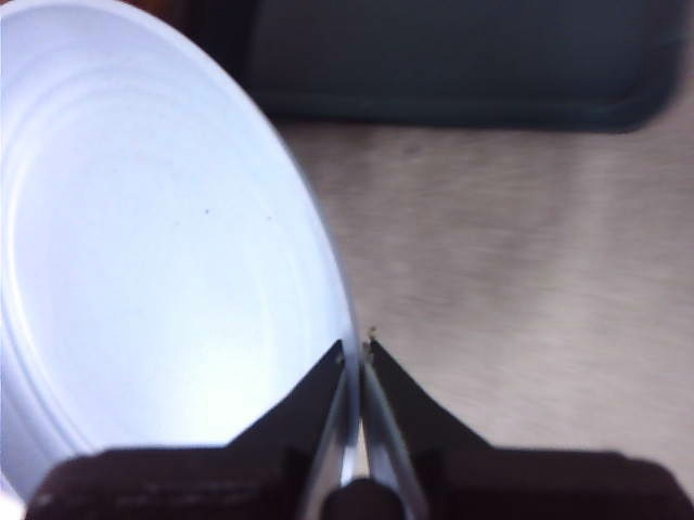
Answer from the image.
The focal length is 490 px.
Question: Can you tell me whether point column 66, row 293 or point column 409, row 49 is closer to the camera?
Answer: Point column 66, row 293

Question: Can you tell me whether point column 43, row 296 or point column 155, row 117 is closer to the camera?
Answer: Point column 155, row 117

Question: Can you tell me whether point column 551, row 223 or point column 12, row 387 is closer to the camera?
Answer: Point column 12, row 387

